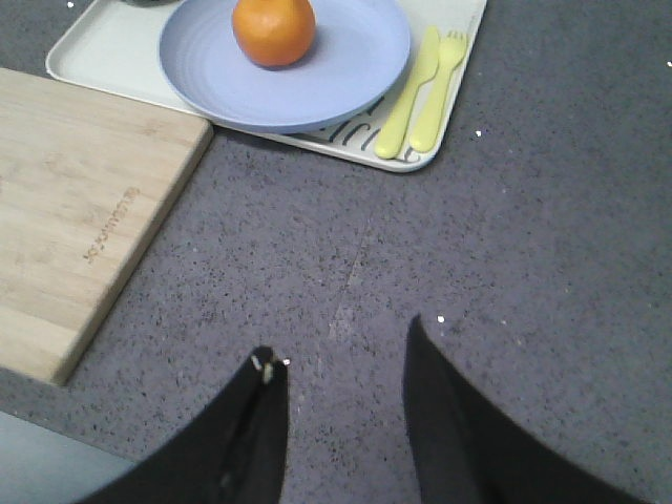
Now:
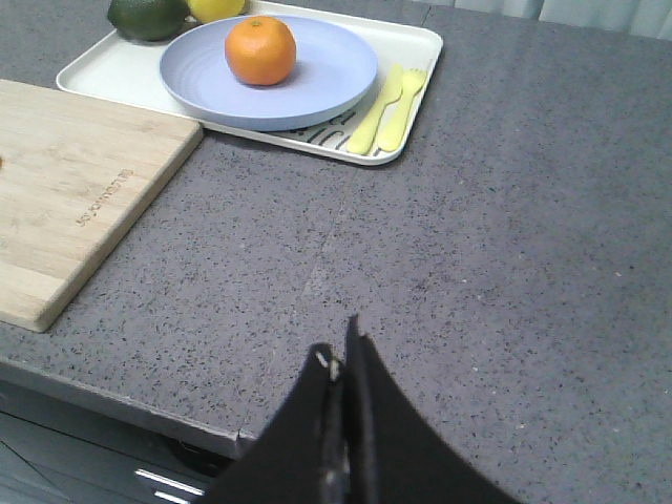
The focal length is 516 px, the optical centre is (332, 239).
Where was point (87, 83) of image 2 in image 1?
[81, 66]
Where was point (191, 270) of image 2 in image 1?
[209, 309]
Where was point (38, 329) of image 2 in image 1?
[55, 384]
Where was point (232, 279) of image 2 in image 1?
[252, 321]
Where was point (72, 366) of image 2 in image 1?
[94, 426]
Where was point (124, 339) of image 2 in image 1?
[144, 394]
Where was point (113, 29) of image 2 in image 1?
out of view
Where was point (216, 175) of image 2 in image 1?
[230, 186]
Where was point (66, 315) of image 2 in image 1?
[83, 365]
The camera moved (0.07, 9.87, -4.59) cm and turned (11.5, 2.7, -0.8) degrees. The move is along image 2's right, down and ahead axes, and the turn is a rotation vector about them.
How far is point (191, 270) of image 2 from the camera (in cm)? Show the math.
In image 1: (209, 309)
Lens distortion: small
Corrected for the turn = (209, 309) rotated by (-11.5, -2.7, 0.8) degrees = (174, 419)
Shift in y = 419 − 270 = 149 px
Pixels from centre = 419 − 239 = 180 px
Depth = (focal length × move down − pixels from centre × move ahead) / shift = (516 × 9.87 − 180 × (-4.59)) / 149 = (5092.92 − (-826.2)) / 149 = 5919.12 / 149 = 39.7 cm
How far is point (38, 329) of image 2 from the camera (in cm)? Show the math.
In image 1: (55, 384)
Lens distortion: small
Corrected for the turn = (55, 384) rotated by (-11.5, -2.7, 0.8) degrees = (-5, 506)
Shift in y = 506 − 329 = 177 px
Pixels from centre = 506 − 239 = 267 px
Depth = (focal length × move down − pixels from centre × move ahead) / shift = (516 × 9.87 − 267 × (-4.59)) / 177 = (5092.92 − (-1225.53)) / 177 = 6318.45 / 177 = 35.7 cm
